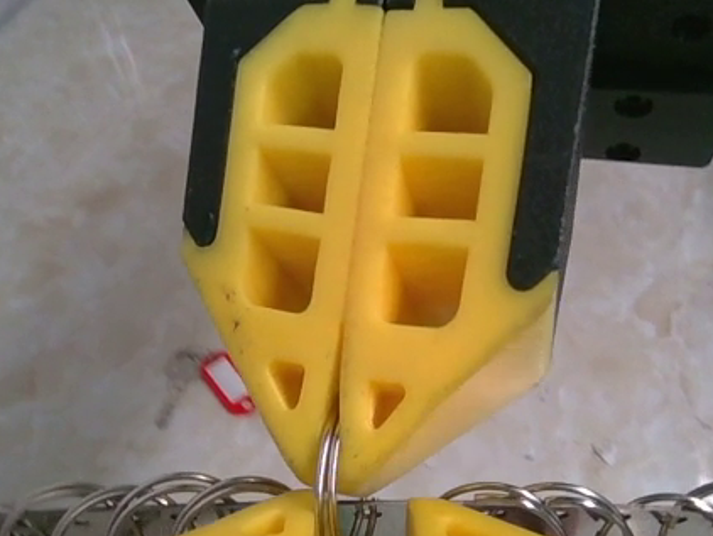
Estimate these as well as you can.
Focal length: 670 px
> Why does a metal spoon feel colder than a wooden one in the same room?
Metal conducts heat away from your hand faster than wood does.
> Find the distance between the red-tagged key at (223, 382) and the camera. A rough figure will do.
40cm.
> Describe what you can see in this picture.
Yellow gripper fingers with black mounts hold a shiny metal ring over a row of silver rings, while a key with a red tag lies on a pale, marbled surface behind them.
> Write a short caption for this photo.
A yellow gripper pinches a metal ring above a row of similar rings.
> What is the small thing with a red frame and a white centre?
A key tag
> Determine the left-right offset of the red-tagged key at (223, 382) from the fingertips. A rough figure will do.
Left: 9cm.
